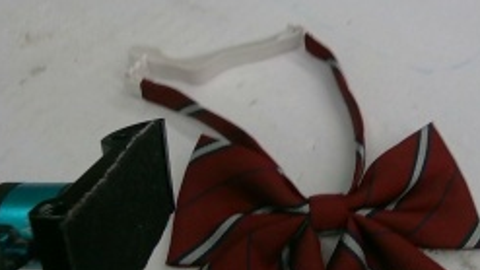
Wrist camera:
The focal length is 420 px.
Suppose the robot wants the knot dead centre in its view. Should it rotate the camera right or left?

Right.

If the knot were pushed sideways toward the image's middle, would it go right or left?

Left.

